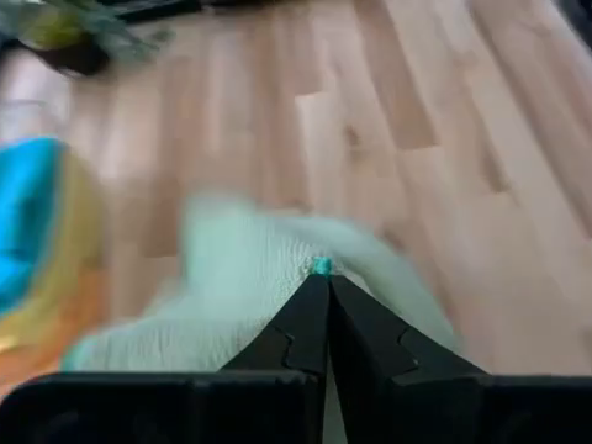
Now find how far the surface at (15,131) is from the surface at (131,162). Tell me briefly. 185 mm or so.
What's the camera's distance to the surface at (297,139)? Tell me briefly. About 429 mm from the camera.
How far away does the surface at (131,162) sit from the point where this was shot? Tell me briefly. About 450 mm.
How far into the scene is the surface at (24,247), counting from the camera? Tell me briefly. 297 mm.
